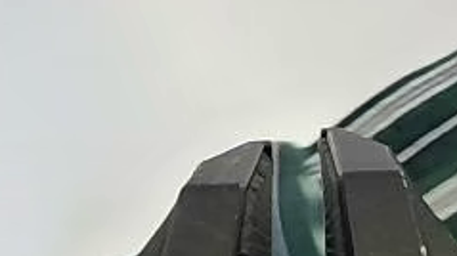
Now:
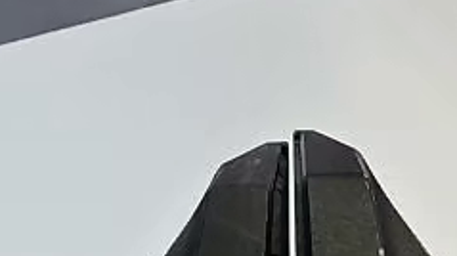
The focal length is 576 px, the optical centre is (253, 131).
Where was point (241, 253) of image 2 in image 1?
on the gripper
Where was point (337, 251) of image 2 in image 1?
on the gripper
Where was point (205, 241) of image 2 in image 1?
on the gripper
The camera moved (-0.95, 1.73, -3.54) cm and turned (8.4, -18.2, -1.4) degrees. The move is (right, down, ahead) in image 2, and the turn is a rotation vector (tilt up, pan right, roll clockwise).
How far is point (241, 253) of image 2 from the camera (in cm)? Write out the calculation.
Match in image 1: it moves with the camera, so can't triangulate
Depth by eye ≈ 6.8 cm
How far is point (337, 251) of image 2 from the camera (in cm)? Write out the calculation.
Match in image 1: it moves with the camera, so can't triangulate
Depth by eye ≈ 6.6 cm
